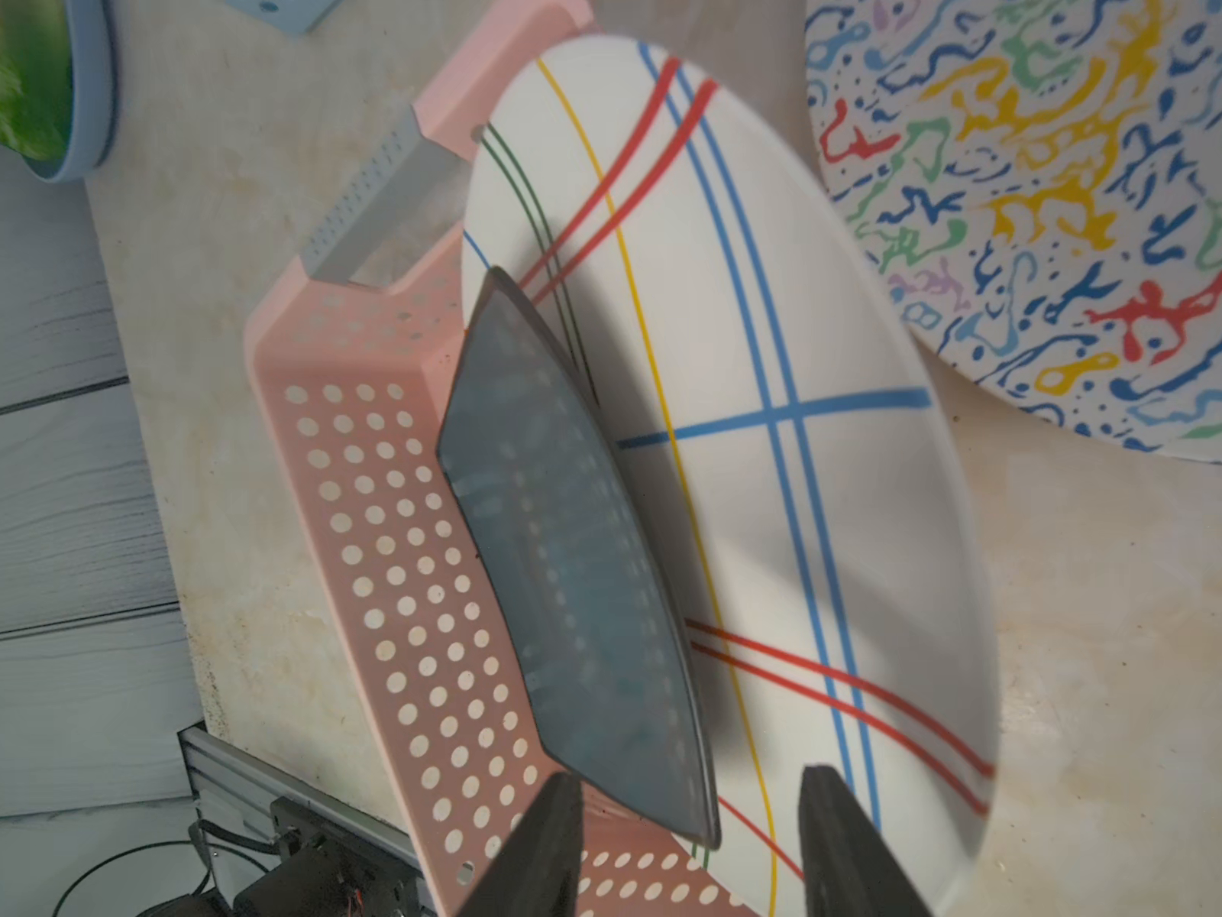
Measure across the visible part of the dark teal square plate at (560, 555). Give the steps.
Physical size ≈ 15.4 cm
Edge pixels: (477, 313), (664, 827)
Apparent size = √((664 - 477)² + (827 - 313)²) = 547 px
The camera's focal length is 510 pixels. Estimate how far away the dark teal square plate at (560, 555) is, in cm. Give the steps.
Depth = focal length · physical size / apparent size = 510 · 15.4 / 547 = 14.4 cm
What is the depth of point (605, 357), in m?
0.133
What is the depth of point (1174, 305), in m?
0.141
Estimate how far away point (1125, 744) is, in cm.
16.5
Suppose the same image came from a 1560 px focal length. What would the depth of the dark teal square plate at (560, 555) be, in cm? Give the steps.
Depth = focal length · physical size / apparent size = 1560 · 15.4 / 547 = 43.9 cm
